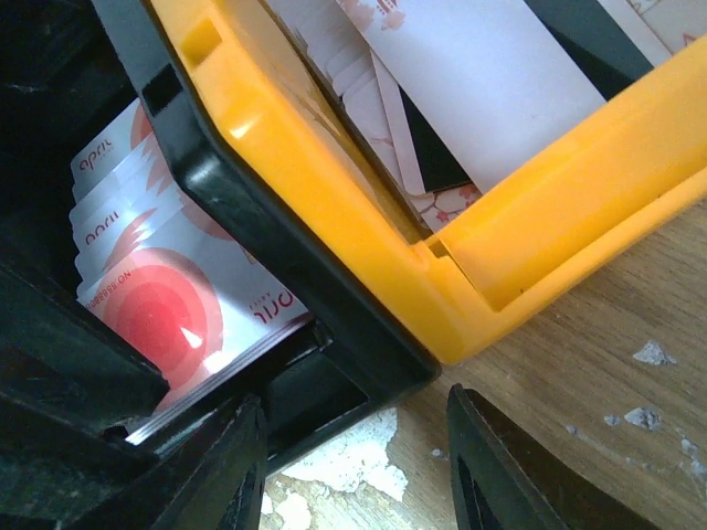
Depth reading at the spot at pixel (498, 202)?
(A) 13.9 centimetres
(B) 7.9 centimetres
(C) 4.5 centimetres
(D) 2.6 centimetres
(B) 7.9 centimetres
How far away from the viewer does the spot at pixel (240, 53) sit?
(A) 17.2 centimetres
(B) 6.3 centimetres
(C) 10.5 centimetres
(B) 6.3 centimetres
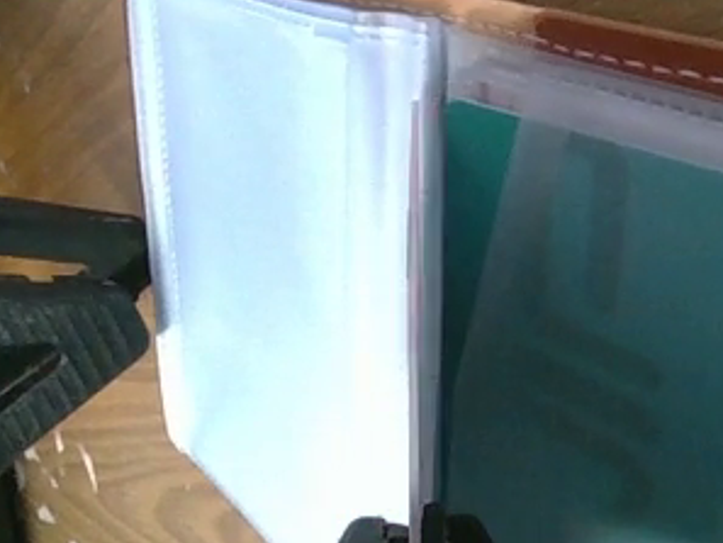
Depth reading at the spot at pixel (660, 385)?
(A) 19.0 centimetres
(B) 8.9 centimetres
(B) 8.9 centimetres
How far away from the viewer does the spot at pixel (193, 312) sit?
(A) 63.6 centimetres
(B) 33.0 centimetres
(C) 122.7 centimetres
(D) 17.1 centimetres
(D) 17.1 centimetres
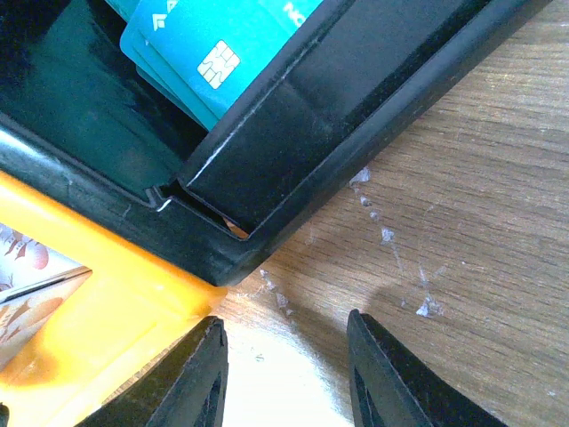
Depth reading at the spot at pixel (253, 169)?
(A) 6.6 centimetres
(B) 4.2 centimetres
(A) 6.6 centimetres
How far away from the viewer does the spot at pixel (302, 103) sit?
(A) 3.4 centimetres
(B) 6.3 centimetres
(B) 6.3 centimetres
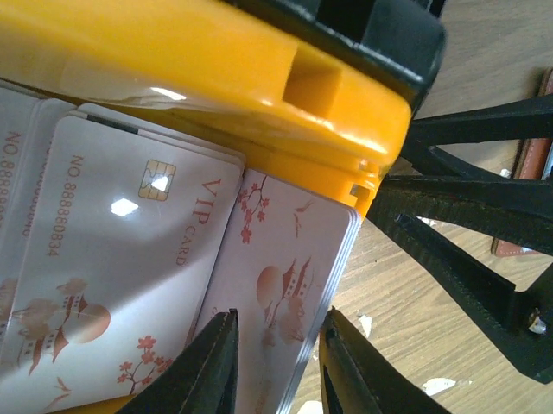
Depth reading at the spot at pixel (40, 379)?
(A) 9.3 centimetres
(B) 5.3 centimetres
(A) 9.3 centimetres
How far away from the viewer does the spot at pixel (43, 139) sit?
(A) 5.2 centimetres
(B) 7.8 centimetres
(B) 7.8 centimetres
